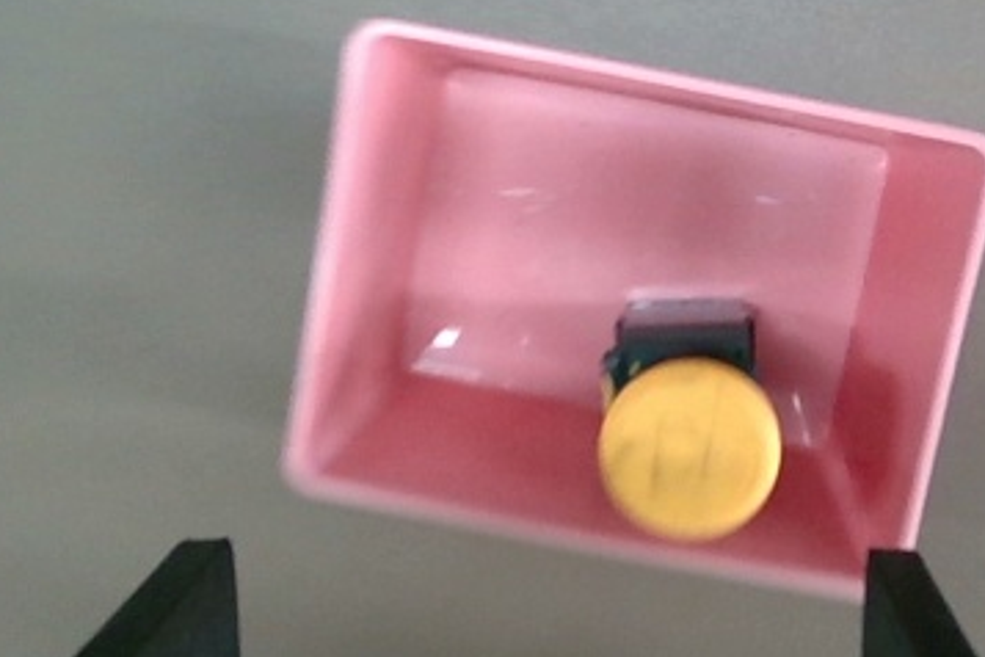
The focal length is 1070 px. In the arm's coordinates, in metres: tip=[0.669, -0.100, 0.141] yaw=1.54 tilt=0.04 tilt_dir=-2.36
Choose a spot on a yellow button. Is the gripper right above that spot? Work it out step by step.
Yellow button: at (688, 437)
Spot straight below the gripper: (586, 429)
Gap right in the image: about 0.022 m
Gap up in the image: about 0.000 m
Image right, in the arm's axes = (cos(yaw), sin(yaw)) = (cos(1.54), sin(1.54)) = (0.031, 1.000)
Image up, in the arm's axes = (-sin(yaw), cos(yaw)) = (-1.000, 0.031)
Move = gap right * image right + gap up * image up = 0.022 * (0.031, 1.000) + 0.000 * (-1.000, 0.031) = (0.001, 0.022) m
New position = tip + move = (0.669, -0.100) + (0.001, 0.022) = (0.670, -0.078) m
Length of the move = sqrt(0.001^2 + 0.022^2) = 0.022 m
Lined up (within 0.02 m)? 0.022 >= 0.02, so no
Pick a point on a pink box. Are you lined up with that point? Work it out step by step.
Pink box: at (522, 189)
Spot straight below the gripper: (586, 429)
Gap right in the image: about -0.021 m
Gap up in the image: about 0.046 m
Image right, in the arm's axes = (cos(yaw), sin(yaw)) = (cos(1.54), sin(1.54)) = (0.031, 1.000)
Image up, in the arm's axes = (-sin(yaw), cos(yaw)) = (-1.000, 0.031)
Move = gap right * image right + gap up * image up = -0.021 * (0.031, 1.000) + 0.046 * (-1.000, 0.031) = (-0.047, -0.020) m
New position = tip + move = (0.669, -0.100) + (-0.047, -0.020) = (0.622, -0.120) m
Length of the move = sqrt((-0.047)^2 + (-0.020)^2) = 0.051 m
Lined up (within 0.02 m)? 0.051 >= 0.02, so no
